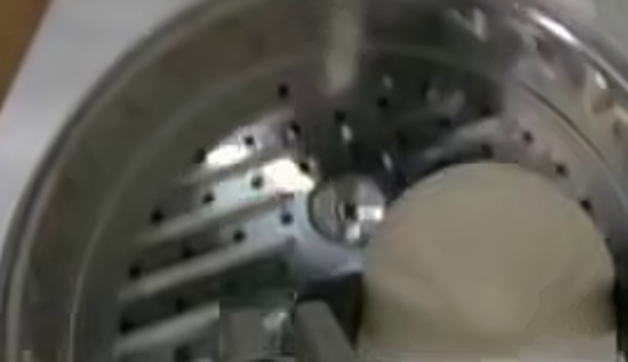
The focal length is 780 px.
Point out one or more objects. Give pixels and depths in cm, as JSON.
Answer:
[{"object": "held baozi", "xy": [486, 258], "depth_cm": 23.1}]

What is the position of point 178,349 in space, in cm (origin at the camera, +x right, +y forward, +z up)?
(-5.9, 37.7, -7.6)

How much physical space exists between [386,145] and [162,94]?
11.4 cm

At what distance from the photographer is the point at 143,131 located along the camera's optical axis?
38.5cm

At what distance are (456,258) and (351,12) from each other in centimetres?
20.3

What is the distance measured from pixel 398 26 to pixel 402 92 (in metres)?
0.035

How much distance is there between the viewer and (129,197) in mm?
390

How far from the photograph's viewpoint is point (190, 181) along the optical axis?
1.321 ft

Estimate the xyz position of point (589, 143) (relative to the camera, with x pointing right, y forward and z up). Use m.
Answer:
(0.141, 0.382, 0.019)

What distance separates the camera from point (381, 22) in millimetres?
409

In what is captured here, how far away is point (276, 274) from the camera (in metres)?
0.387

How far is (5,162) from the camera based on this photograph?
575 mm

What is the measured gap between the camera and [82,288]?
1.218 feet

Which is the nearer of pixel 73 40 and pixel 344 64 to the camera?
pixel 344 64

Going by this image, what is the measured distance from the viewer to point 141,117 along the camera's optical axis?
14.88 inches

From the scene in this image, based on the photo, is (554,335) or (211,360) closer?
(554,335)

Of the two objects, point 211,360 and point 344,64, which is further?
point 344,64

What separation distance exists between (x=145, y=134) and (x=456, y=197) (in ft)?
0.646
